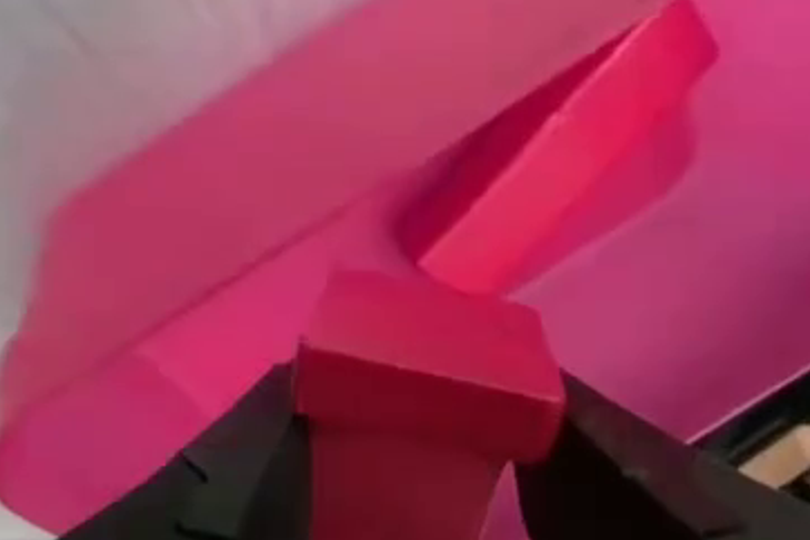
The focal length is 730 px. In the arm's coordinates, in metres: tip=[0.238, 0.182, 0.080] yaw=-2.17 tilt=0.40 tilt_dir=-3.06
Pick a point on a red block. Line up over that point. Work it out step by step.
Red block: pixel (419, 426)
Going straight down, the gripper lands at: (413, 403)
Error right in the image ≈ -0.007 m
Error up in the image ≈ 0.016 m (measured in the arm's xy plane; from this camera angle, the point appears below the landing spot)
Image right, in the arm's axes = (cos(yaw), sin(yaw)) = (cos(-2.17), sin(-2.17)) = (-0.564, -0.826)
Image up, in the arm's axes = (-sin(yaw), cos(yaw)) = (0.826, -0.564)
Move = error right × image right + error up × image up = -0.007 × (-0.564, -0.826) + 0.016 × (0.826, -0.564) = (0.017, -0.003) m
New position = tip + move = (0.238, 0.182) + (0.017, -0.003) = (0.255, 0.179) m
Distance to move = √(0.017² + (-0.003)²) = 0.017 m
Already lined up (within 0.02 m)? 0.017 < 0.02, so yes
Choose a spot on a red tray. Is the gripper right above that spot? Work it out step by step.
Red tray: pixel (748, 211)
Going straight down, the gripper lands at: (413, 403)
Error right in the image ≈ 0.130 m
Error up in the image ≈ -0.032 m (measured in the arm's xy plane; from this camera angle, the point appears above the landing spot)
Image right, in the arm's axes = (cos(yaw), sin(yaw)) = (cos(-2.17), sin(-2.17)) = (-0.564, -0.826)
Image up, in the arm's axes = (-sin(yaw), cos(yaw)) = (0.826, -0.564)
Move = error right × image right + error up × image up = 0.130 × (-0.564, -0.826) + (-0.032) × (0.826, -0.564) = (-0.100, -0.089) m
New position = tip + move = (0.238, 0.182) + (-0.100, -0.089) = (0.138, 0.093) m
Distance to move = √((-0.100)² + (-0.089)²) = 0.134 m
Lined up (within 0.02 m)? 0.134 ≥ 0.02, so no
